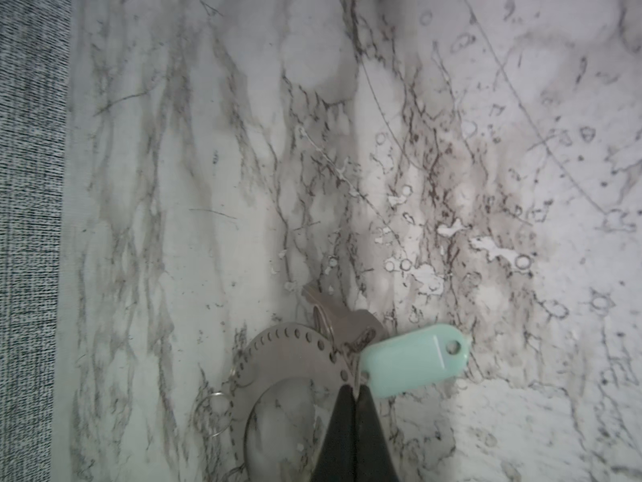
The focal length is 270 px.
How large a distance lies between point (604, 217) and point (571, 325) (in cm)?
3.8

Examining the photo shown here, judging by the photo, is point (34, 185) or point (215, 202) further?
point (34, 185)

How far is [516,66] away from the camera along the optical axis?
0.101 m

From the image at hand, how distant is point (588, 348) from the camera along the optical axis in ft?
0.279

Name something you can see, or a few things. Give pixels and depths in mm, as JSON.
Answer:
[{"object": "metal key", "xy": [343, 321], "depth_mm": 133}, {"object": "mint-green key", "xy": [412, 360], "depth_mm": 109}]

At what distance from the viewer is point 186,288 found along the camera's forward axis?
22.0 cm

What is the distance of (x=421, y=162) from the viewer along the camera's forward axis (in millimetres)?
121

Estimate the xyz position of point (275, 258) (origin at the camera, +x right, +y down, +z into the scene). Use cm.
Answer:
(-2.7, 1.1, 17.0)

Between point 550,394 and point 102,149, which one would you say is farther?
point 102,149

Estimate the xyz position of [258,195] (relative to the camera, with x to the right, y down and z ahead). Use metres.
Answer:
(-0.039, -0.027, 0.180)

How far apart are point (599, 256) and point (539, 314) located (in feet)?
0.091

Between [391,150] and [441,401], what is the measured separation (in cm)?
11.1

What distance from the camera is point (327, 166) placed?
0.495 ft

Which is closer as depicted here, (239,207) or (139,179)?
(239,207)

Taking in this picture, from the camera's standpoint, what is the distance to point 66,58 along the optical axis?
15.53 inches

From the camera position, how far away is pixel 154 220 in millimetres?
248

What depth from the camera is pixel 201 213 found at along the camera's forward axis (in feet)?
0.696

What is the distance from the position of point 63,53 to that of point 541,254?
21.86 inches
